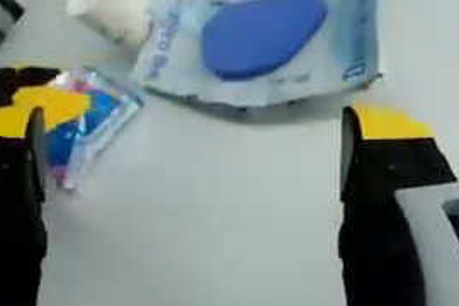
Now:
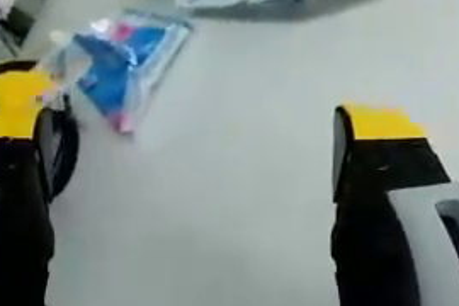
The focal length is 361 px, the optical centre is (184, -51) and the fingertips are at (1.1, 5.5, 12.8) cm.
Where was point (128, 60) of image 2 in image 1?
[77, 124]
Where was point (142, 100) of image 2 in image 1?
[86, 163]
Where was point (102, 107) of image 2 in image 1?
[49, 159]
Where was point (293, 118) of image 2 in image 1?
[238, 209]
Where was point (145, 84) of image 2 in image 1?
[91, 149]
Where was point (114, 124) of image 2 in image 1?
[57, 179]
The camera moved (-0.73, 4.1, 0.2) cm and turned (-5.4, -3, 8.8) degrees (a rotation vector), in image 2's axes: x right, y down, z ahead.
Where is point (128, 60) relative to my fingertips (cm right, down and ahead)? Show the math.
Same point in image 1: (77, 124)
Lens distortion: too large to triangulate
Depth by eye ~ 29.5 cm
Right of the camera ~ -4.8 cm
Down from the camera ~ 9.4 cm
From the fingertips = (right, down, depth) - fingertips = (-4.8, 9.4, 29.5) - (1.1, 5.5, 12.8) = (-5.9, 3.9, 16.7) cm
Would the fingertips close on that exact spot? no
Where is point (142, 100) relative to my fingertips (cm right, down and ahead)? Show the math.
Same point in image 1: (86, 163)
Lens distortion: too large to triangulate
Depth by eye ~ 27.1 cm
Right of the camera ~ -3.4 cm
Down from the camera ~ 12.2 cm
From the fingertips = (right, down, depth) - fingertips = (-3.4, 12.2, 27.1) - (1.1, 5.5, 12.8) = (-4.5, 6.7, 14.3) cm
Would the fingertips close on that exact spot? no
